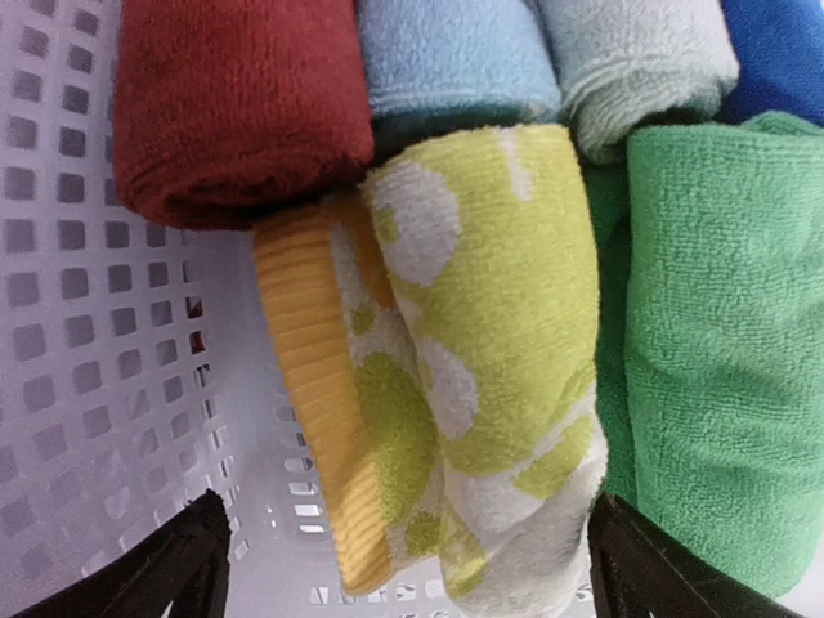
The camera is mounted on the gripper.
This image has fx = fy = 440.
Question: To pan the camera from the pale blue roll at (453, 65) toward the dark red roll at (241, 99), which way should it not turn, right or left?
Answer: right

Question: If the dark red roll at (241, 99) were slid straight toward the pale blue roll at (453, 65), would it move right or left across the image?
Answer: right

